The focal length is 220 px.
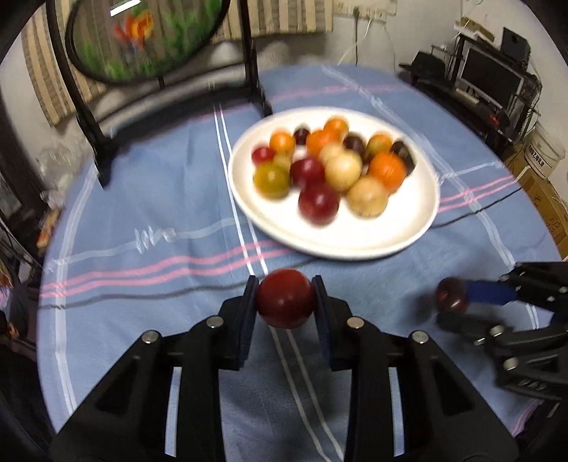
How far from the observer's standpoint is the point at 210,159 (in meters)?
0.298

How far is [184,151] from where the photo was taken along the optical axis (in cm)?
31.4

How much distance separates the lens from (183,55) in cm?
26.4

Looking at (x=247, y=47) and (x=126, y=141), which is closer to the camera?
(x=247, y=47)

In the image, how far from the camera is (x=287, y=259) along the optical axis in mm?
204

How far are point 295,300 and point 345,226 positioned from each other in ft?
0.442

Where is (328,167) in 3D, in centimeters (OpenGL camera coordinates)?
(4.5, 5.7, -20.7)

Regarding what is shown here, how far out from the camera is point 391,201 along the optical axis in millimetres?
235

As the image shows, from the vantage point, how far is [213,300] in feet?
0.604

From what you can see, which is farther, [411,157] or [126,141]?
[126,141]

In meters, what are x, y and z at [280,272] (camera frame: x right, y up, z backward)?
(-0.002, -0.025, -0.114)

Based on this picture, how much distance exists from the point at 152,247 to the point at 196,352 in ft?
0.653

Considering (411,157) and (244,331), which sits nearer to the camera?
(244,331)

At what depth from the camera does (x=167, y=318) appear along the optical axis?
0.174m

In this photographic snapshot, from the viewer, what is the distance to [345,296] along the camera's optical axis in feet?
0.605

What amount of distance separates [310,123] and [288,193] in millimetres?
141

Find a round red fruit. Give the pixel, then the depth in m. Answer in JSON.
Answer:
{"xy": [285, 298], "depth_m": 0.101}

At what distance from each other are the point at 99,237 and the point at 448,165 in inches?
21.30
